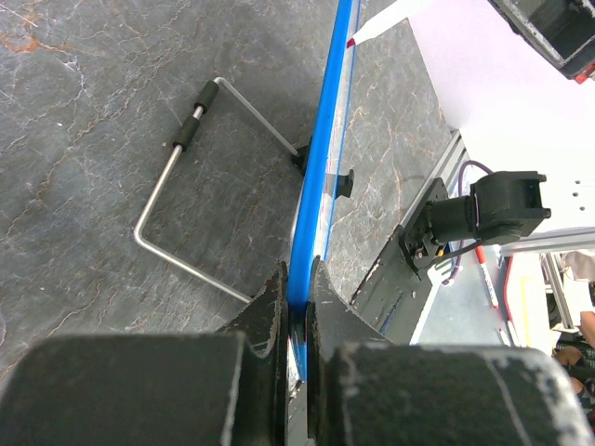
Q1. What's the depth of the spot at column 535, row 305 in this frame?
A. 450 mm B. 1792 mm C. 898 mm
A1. C. 898 mm

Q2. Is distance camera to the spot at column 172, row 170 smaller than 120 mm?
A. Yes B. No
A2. B. No

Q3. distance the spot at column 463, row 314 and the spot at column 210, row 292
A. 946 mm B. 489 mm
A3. B. 489 mm

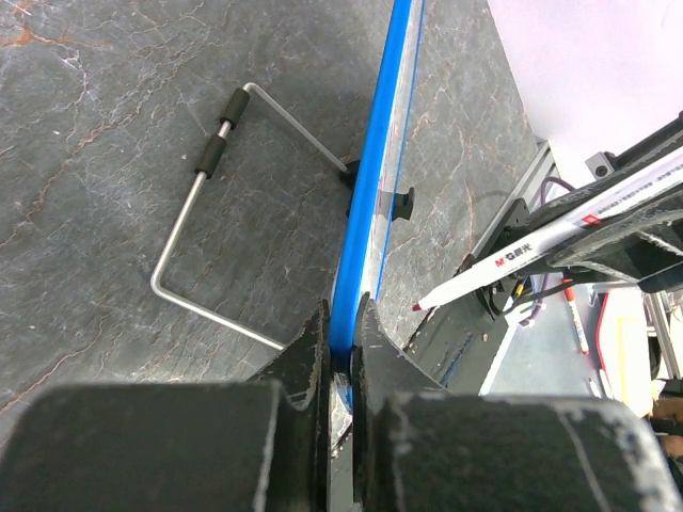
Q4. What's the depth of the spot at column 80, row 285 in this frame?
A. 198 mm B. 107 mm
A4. A. 198 mm

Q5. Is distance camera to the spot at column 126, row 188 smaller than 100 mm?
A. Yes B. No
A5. B. No

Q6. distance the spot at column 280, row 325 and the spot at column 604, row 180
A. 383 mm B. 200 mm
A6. B. 200 mm

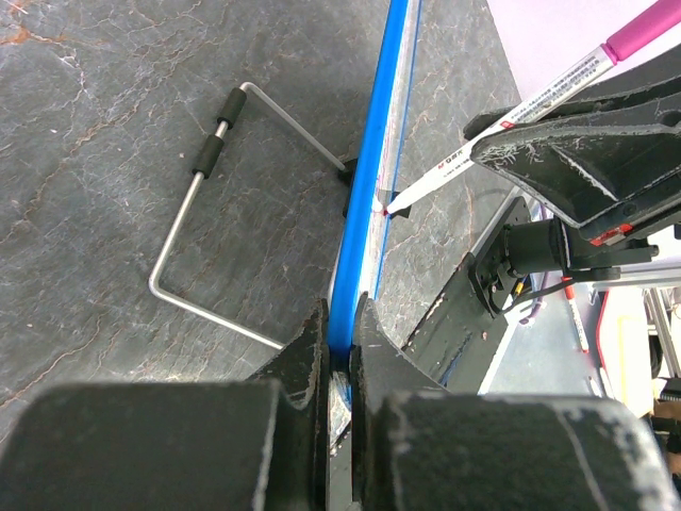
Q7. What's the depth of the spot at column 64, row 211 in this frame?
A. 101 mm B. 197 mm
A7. B. 197 mm

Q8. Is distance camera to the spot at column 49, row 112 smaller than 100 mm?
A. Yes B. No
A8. B. No

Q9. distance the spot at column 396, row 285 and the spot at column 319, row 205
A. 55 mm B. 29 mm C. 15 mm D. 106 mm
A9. D. 106 mm

